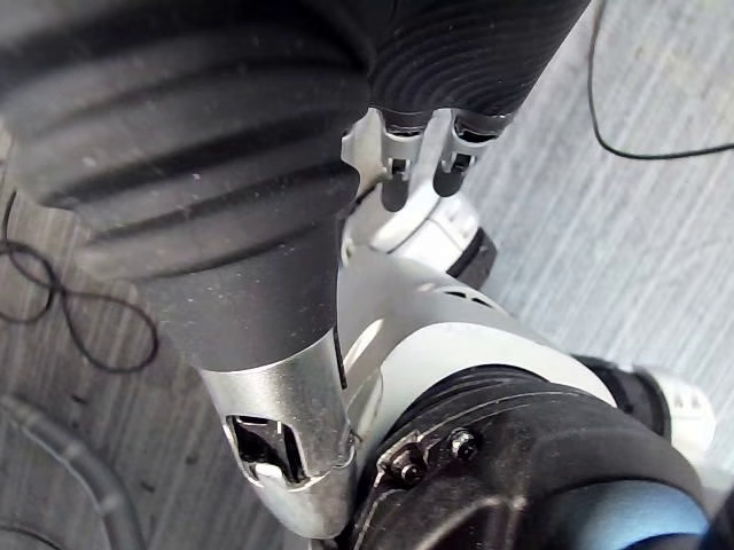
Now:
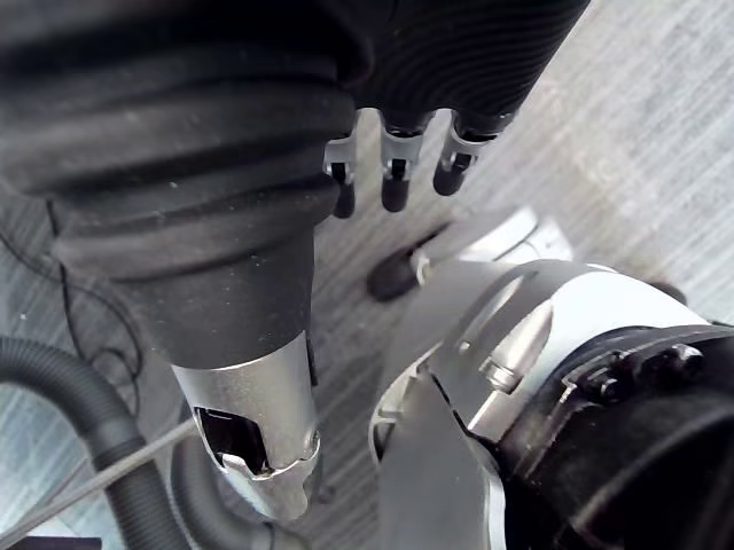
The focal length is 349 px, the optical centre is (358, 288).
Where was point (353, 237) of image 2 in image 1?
hidden
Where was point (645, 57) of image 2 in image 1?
[423, 151]
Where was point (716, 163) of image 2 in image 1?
[507, 215]
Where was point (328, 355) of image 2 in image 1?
hidden
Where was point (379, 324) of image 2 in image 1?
hidden
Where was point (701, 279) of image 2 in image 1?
[529, 304]
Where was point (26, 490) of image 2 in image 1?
out of view
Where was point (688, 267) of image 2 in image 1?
[517, 299]
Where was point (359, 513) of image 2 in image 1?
out of view
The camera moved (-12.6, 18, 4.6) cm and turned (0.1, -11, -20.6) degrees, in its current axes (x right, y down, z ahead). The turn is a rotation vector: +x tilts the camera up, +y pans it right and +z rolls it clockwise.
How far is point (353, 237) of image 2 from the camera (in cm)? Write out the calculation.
In image 1: hidden, so can't triangulate
Depth: about 61.4 cm
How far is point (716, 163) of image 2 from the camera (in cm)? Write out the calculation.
In image 1: (507, 215)
Lens distortion: small
With the camera's turn undone = (507, 215) rotated by (-0.1, 11, 20.6) degrees = (612, 284)
Parallax in y = 284 - 163 = 121 px
Pixels from centre = 284 - 288 = -4 px
Depth = (focal length * move down - pixels from centre * move ahead) / parallax = (349 * 18 - (-4) * 4.6) / 121 = (6282 - (-18.4)) / 121 = 6300.4 / 121 = 52.1 cm
